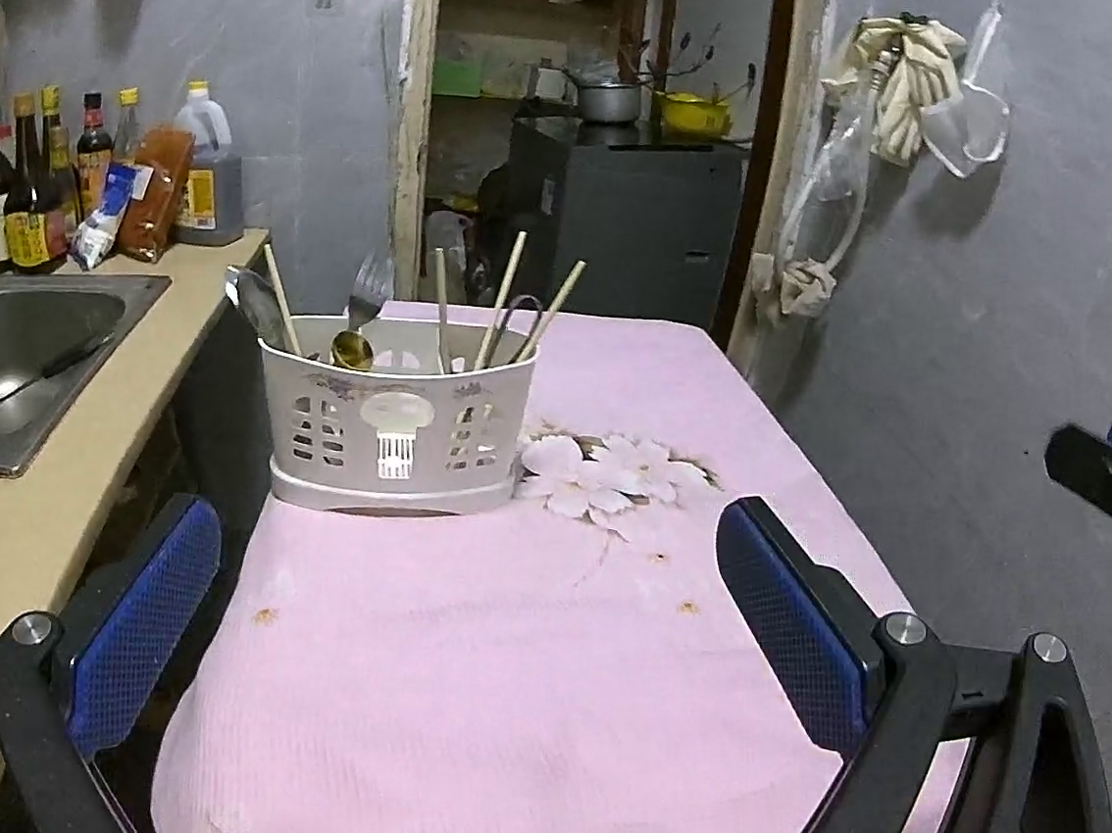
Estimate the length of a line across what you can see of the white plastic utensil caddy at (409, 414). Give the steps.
Actual size ~ 17.4 cm
Edge pixels: (269, 412), (522, 416)
Size in pixels = sqrt((522 - 269)**2 + (416 - 412)**2) = 253 px
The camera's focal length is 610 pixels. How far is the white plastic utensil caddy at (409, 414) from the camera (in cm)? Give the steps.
Depth = focal length * actual size / size in pixels = 610 * 17.4 / 253 = 42.0 cm
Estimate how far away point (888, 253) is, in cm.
87.1
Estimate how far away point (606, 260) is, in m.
1.430
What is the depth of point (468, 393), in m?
0.383
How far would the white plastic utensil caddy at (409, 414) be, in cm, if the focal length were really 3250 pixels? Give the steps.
Depth = focal length * actual size / size in pixels = 3250 * 17.4 / 253 = 223.5 cm
